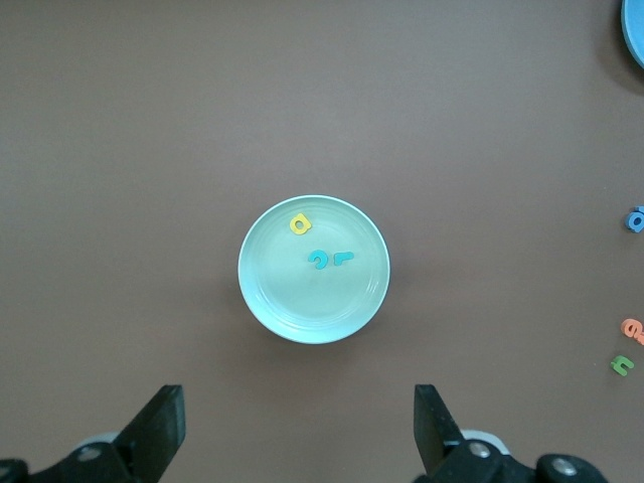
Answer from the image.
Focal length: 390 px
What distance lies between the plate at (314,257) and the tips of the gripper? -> 36.3 centimeters away.
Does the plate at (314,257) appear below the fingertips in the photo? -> No.
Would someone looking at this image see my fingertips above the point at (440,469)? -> Yes.
